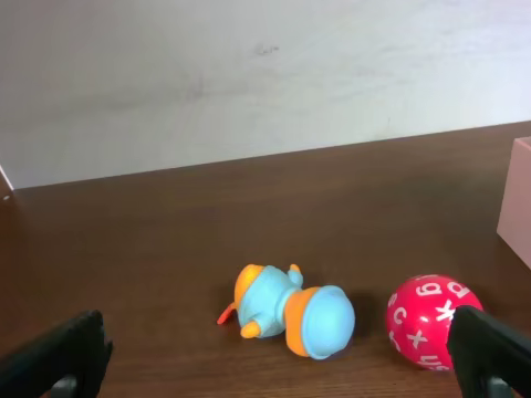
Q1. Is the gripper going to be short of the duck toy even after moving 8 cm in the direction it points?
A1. yes

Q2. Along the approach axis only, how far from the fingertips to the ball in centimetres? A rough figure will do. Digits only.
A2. 10

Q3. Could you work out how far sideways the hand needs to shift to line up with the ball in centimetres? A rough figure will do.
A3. 9 right

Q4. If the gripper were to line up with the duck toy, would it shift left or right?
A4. right

